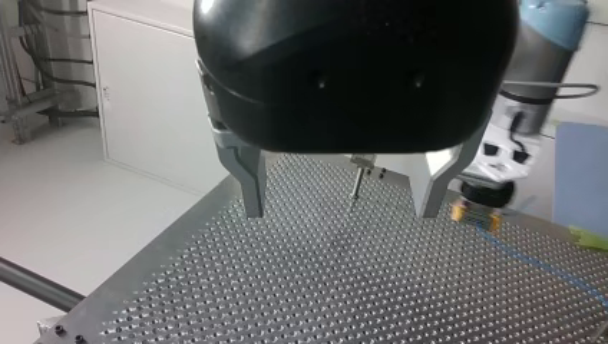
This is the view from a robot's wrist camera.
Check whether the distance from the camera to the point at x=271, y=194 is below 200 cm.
Yes.
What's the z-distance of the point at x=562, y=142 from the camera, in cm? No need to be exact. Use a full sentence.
Measured from the camera, the point at x=562, y=142 is 125 cm away.
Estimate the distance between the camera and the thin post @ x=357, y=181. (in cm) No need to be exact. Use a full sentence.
Measured from the camera, the thin post @ x=357, y=181 is 88 cm away.
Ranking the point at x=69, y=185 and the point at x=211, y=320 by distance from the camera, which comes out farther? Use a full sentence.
Between the point at x=69, y=185 and the point at x=211, y=320, the greater distance from the camera belongs to the point at x=69, y=185.
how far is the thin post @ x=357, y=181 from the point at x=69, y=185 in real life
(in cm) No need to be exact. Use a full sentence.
The point at x=69, y=185 and the thin post @ x=357, y=181 are 157 cm apart.
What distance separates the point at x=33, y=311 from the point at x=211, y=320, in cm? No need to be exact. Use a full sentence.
distance from the point at x=33, y=311 to the point at x=211, y=320 is roughly 117 cm
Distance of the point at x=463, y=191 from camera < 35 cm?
No.
